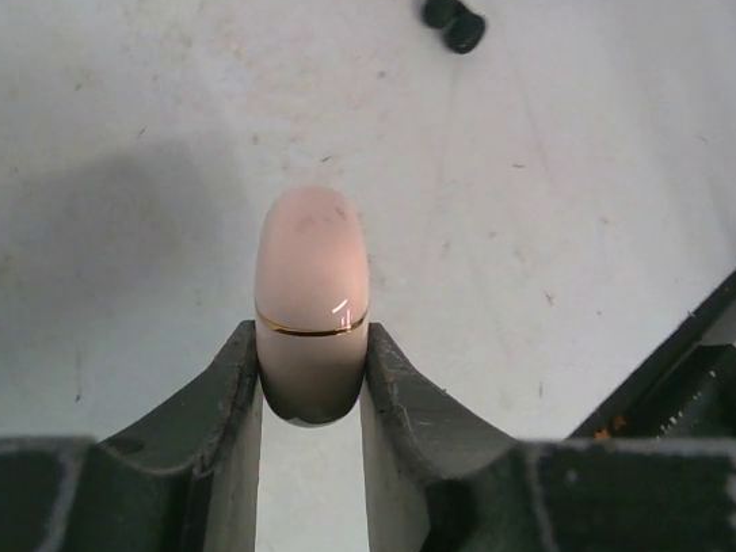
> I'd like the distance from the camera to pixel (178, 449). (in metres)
approximately 0.072 m
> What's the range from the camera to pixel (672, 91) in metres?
approximately 0.340 m
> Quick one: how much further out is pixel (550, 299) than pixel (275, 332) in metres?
approximately 0.151 m
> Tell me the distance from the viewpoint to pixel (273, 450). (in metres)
approximately 0.175 m
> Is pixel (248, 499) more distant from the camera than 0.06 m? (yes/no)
yes
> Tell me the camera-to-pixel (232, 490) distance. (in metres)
approximately 0.080 m
